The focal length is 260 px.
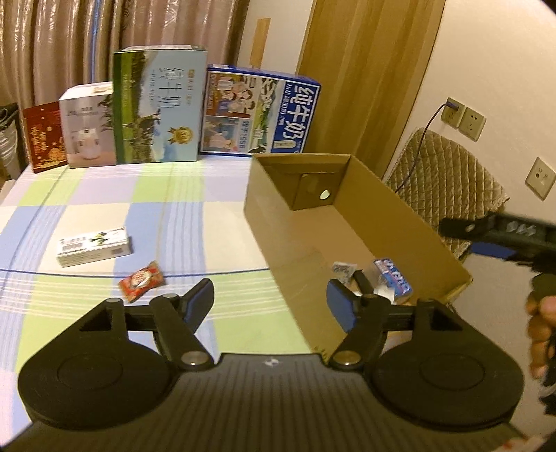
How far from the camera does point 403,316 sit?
8.3cm

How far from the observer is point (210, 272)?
1.240 feet

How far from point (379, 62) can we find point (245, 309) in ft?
2.634

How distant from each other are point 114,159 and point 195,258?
1.134 feet

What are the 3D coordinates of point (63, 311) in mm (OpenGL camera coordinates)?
(-288, -126, -258)

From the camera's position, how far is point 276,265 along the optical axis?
37.6 centimetres

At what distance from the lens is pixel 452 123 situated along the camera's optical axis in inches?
26.37

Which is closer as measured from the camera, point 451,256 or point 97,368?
point 97,368

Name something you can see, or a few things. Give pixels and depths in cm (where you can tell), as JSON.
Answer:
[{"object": "red snack packet", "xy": [141, 281], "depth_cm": 32.4}, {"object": "small white carton", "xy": [95, 246], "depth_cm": 32.7}, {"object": "blue-and-white pack", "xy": [393, 278], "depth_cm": 38.2}, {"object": "small crumpled wrapper", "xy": [342, 269]}, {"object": "open cardboard box", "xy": [264, 216], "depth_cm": 39.2}, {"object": "checked cloth", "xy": [104, 195], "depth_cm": 45.0}]

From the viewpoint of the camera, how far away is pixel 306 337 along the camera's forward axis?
1.035 ft

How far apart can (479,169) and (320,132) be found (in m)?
0.516

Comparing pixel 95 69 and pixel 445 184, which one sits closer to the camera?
pixel 445 184

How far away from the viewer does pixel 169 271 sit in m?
0.363

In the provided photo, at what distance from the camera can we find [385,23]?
57.3 cm

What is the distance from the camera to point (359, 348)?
6.4 cm

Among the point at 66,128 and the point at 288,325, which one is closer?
the point at 288,325

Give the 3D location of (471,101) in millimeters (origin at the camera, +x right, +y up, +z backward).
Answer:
(641, 383, -584)

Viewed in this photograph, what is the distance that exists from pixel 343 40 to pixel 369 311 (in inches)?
30.14
